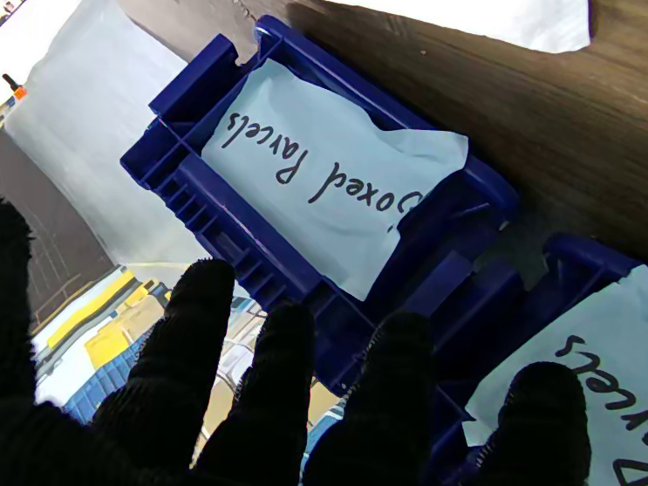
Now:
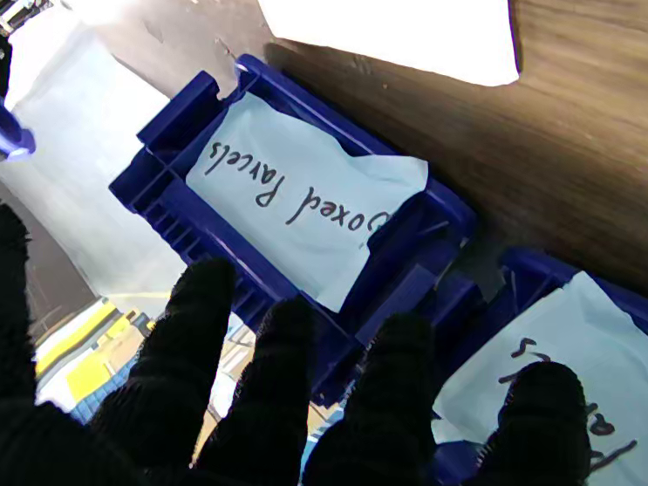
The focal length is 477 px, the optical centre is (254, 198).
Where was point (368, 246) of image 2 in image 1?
[398, 229]
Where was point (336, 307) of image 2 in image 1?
[361, 295]
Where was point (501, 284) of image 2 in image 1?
[544, 271]
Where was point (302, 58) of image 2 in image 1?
[329, 19]
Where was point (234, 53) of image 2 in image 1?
[254, 14]
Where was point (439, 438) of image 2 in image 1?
[472, 441]
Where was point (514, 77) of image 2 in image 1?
[584, 42]
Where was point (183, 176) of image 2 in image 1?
[198, 150]
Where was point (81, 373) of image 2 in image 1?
[100, 341]
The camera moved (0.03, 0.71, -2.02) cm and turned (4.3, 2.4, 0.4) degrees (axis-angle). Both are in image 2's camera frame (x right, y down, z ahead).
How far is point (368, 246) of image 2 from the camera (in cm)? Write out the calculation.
Same point in image 1: (398, 229)
Lens distortion: small
Without the rotation = (398, 229) rotated by (-4.3, -2.4, -0.4) degrees = (378, 264)
Parallax in y = 264 - 246 = 18 px
Pixels from centre = 264 - 198 = 66 px
Depth = (focal length * move down - pixels from centre * move ahead) / parallax = (477 * 0.71 - 66 * (-2.02)) / 18 = (338.67 - (-133.32)) / 18 = 471.99 / 18 = 26.2 cm
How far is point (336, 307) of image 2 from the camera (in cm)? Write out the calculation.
Same point in image 1: (361, 295)
Lens distortion: small
Without the rotation = (361, 295) rotated by (-4.3, -2.4, -0.4) degrees = (343, 331)
Parallax in y = 331 - 307 = 24 px
Pixels from centre = 331 - 198 = 133 px
Depth = (focal length * move down - pixels from centre * move ahead) / parallax = (477 * 0.71 - 133 * (-2.02)) / 24 = (338.67 - (-268.66)) / 24 = 607.33 / 24 = 25.3 cm
